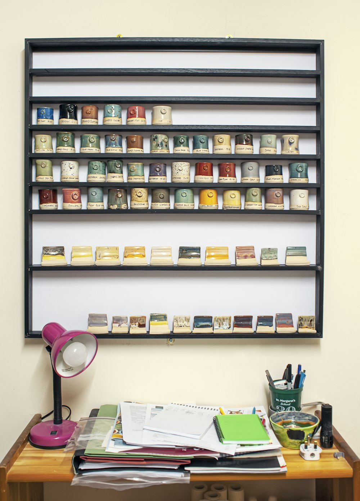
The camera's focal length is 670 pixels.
**Please compute the straight-line distance between the pink desk lamp located at (66, 366) and the white spiral notebook located at (183, 420). I need it in m. Digits only.**
0.34

**Can you measure the green spiral notebook located at (241, 429) to the green ceramic bowl located at (293, 427)? I need it in m. Digits only.**
0.14

**Pixel (212, 315) and pixel (157, 293): distance? I need it in m. Digits only.**
0.17

**distance camera the green spiral notebook located at (241, 429)
I need it in m. Digits only.**
1.74

